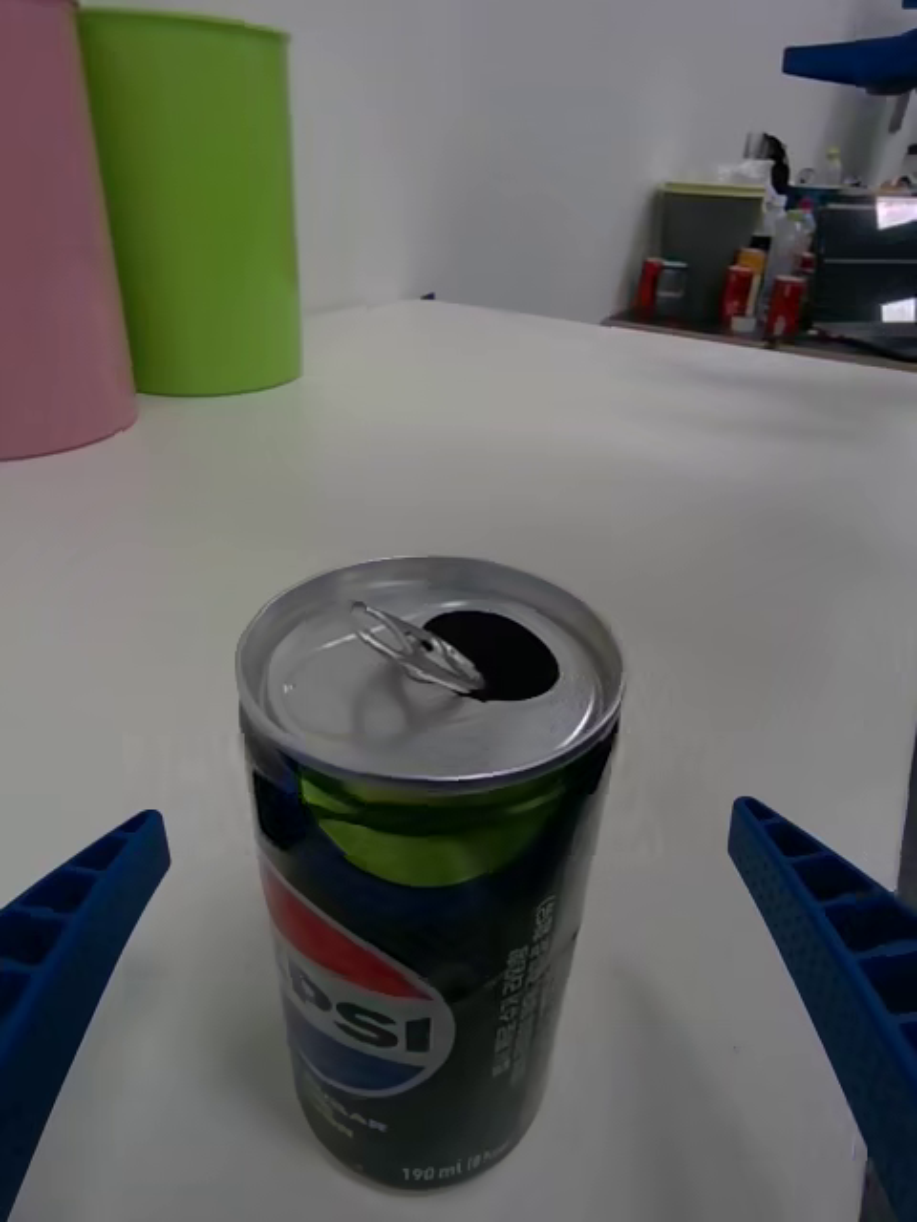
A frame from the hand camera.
- From the image, estimate how long the small aluminum can really is.
- 11.2 cm end to end.
- How about the small aluminum can, does it exceed 10 cm across?
- no
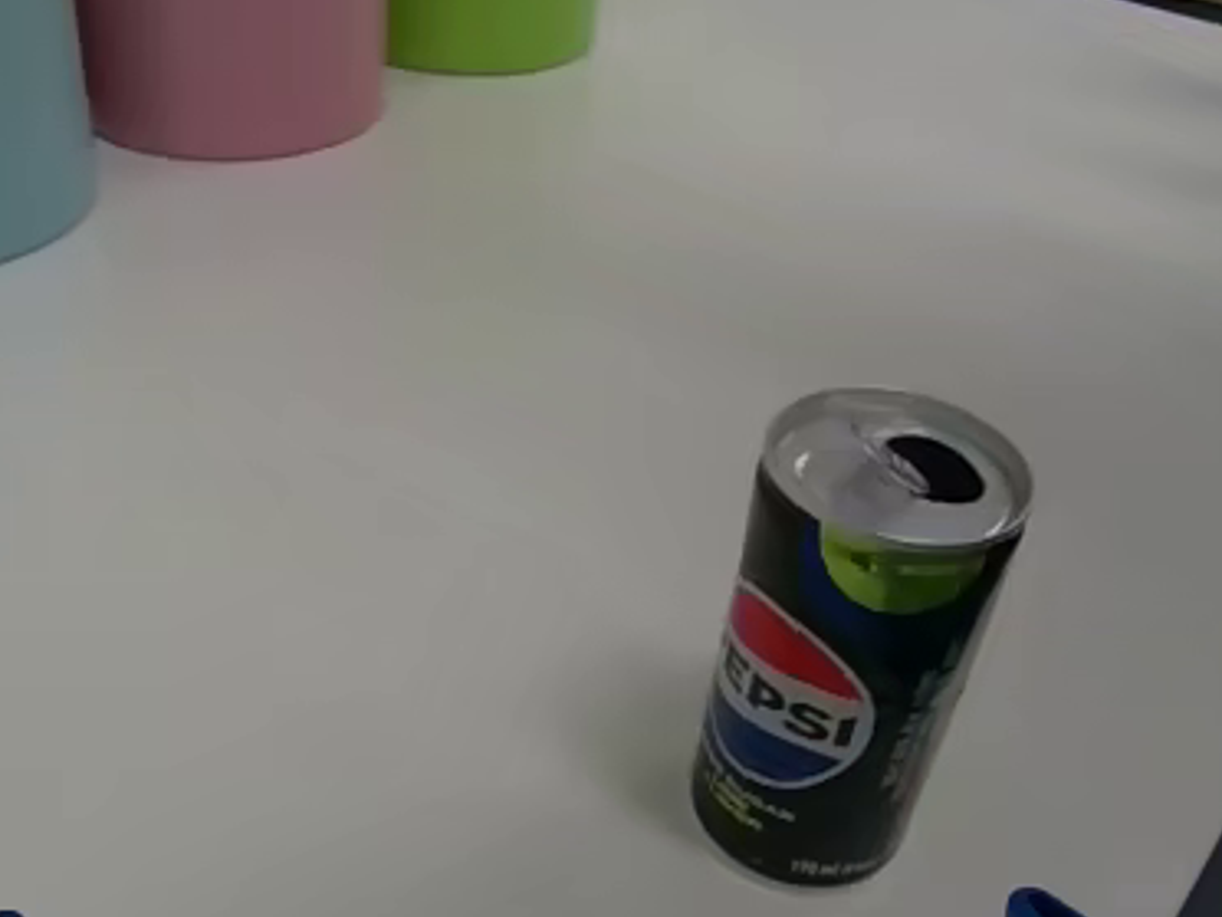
- From the image, estimate how long the can really is.
- 11.1 cm end to end.
- How about the can, does it exceed 2 cm across?
- yes
